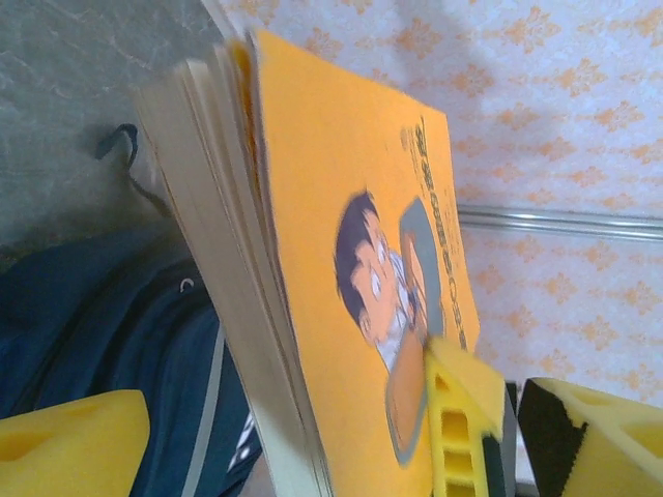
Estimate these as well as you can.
> Which is farther away in this picture, the surface at (394,224) or the surface at (113,426)?
A: the surface at (394,224) B: the surface at (113,426)
A
> The surface at (203,91): more than 16 centimetres from the lens or not?
A: No B: Yes
A
> how far is it the surface at (28,311) to the surface at (113,426)
A: 22.3 centimetres B: 11.8 centimetres
A
> What's the 3D distance the surface at (437,254) to the surface at (203,91)?
A: 38.9 centimetres B: 14.3 centimetres C: 23.6 centimetres D: 64.2 centimetres
B
> From the camera's point of view, is the surface at (437,254) more than 30 centimetres away?
A: No B: Yes
A
